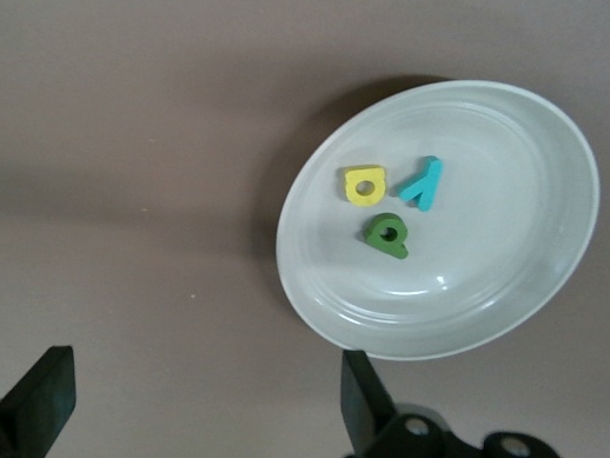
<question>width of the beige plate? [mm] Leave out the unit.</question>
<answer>196</answer>
